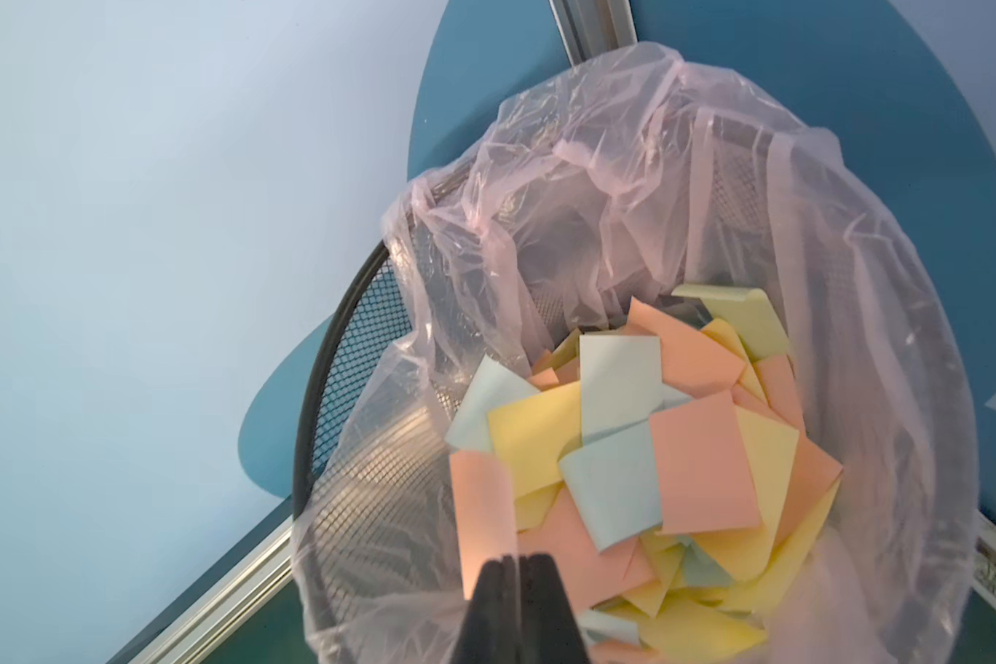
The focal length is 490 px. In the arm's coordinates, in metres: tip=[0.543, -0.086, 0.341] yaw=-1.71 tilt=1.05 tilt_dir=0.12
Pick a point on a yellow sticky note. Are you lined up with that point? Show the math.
Yellow sticky note: at (533, 427)
Where the gripper would land, going straight down: (666, 620)
Gap right in the picture ≈ -0.060 m
Gap up in the picture ≈ 0.094 m
Picture right, in the arm's axes = (cos(yaw), sin(yaw)) = (cos(-1.71), sin(-1.71)) = (-0.139, -0.990)
Picture up, in the arm's axes = (-sin(yaw), cos(yaw)) = (0.990, -0.139)
Move = gap right × picture right + gap up × picture up = -0.060 × (-0.139, -0.990) + 0.094 × (0.990, -0.139) = (0.101, 0.046) m
Target = tip + move = (0.543, -0.086) + (0.101, 0.046) = (0.644, -0.040) m
Distance to move = √(0.101² + 0.046²) = 0.111 m
Lined up (within 0.02 m)? 0.111 ≥ 0.02, so no
